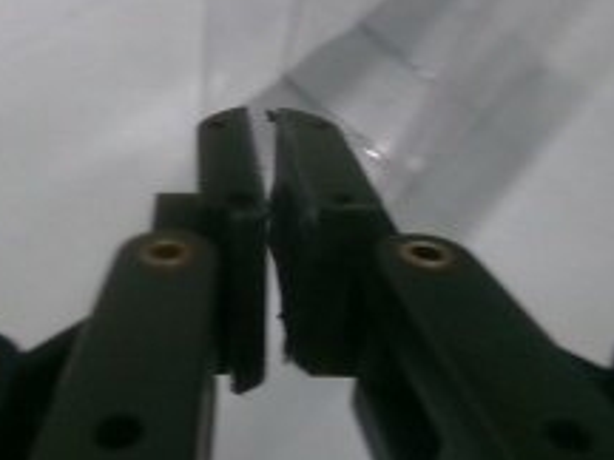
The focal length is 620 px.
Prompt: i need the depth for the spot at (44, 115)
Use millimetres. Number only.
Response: 187

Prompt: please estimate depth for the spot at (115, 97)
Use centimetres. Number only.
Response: 19.5

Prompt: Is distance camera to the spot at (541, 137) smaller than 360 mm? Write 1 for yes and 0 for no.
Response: 1

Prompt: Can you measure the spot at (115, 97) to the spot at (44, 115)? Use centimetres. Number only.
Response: 2.3

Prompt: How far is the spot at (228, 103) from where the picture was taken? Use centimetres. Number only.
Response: 20.3

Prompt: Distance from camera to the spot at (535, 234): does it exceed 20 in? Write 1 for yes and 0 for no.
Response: 0

